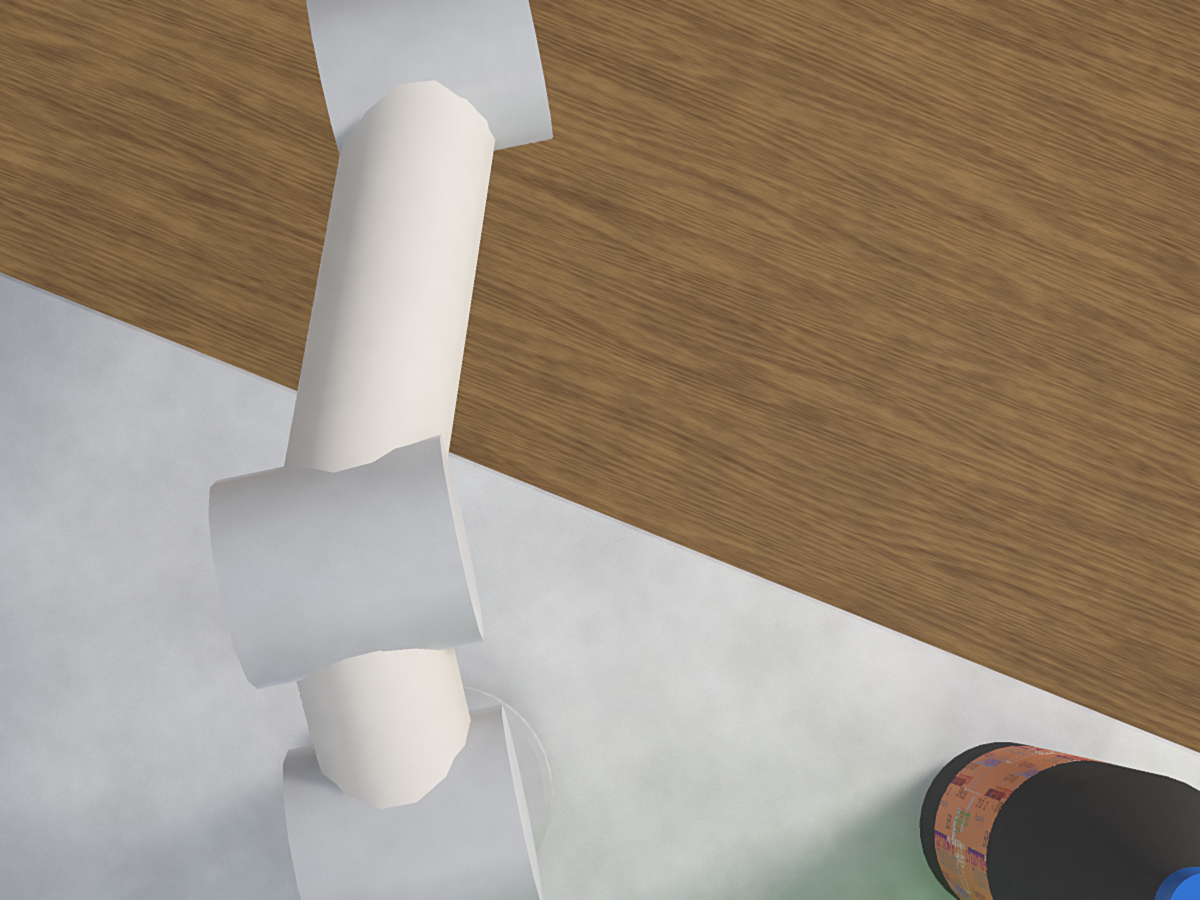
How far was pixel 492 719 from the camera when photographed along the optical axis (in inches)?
29.88

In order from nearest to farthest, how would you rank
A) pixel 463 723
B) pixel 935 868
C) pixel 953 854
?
pixel 463 723
pixel 953 854
pixel 935 868

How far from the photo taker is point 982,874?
0.81 metres

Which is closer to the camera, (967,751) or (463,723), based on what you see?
(463,723)

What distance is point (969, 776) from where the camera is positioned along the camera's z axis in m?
0.90

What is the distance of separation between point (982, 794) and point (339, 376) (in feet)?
1.16

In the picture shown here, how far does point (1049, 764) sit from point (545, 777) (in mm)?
250

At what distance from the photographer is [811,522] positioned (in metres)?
1.89

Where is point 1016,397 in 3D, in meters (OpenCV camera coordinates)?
(0.424, -0.053, 1.901)

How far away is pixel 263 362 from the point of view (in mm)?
1894

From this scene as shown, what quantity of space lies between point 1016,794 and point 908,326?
3.771ft

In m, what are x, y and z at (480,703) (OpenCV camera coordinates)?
(-0.059, 0.126, 0.927)

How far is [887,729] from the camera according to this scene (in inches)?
37.91

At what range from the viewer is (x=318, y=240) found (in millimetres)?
1907

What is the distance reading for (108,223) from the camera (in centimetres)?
190.6

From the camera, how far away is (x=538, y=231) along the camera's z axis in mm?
1912

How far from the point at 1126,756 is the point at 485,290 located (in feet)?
3.50

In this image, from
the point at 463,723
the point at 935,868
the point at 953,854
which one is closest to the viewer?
the point at 463,723

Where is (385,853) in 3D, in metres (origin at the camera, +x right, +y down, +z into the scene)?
(-0.084, 0.158, 0.732)

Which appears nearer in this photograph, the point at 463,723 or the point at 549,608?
the point at 463,723

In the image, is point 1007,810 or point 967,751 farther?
point 967,751

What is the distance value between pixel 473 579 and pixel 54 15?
1370 millimetres

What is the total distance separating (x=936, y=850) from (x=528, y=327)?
1063mm
